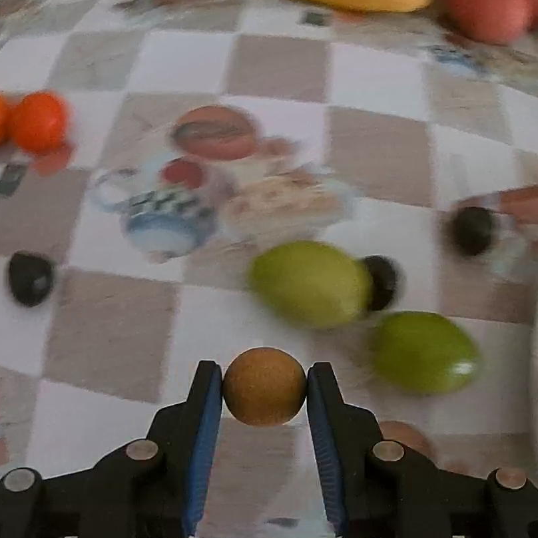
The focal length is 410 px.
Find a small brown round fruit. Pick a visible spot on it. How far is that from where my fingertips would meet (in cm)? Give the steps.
Where the fingertips would meet: at (258, 371), depth: about 13.1 cm
Small brown round fruit: at (265, 383), depth: about 11.2 cm
Forward = object depth - fingertip depth = 11.2 - 13.1 = -1.9 cm
Right of the fingertips: about 0.2 cm
Down from the fingertips: about -0.1 cm
Total distance = sqrt(forward^2 + right^2 + down^2) = sqrt((-1.9)^2 + 0.2^2 + (-0.1)^2) = 1.9 cm
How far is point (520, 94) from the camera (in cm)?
25.0
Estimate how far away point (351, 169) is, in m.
0.223
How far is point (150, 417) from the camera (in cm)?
17.9
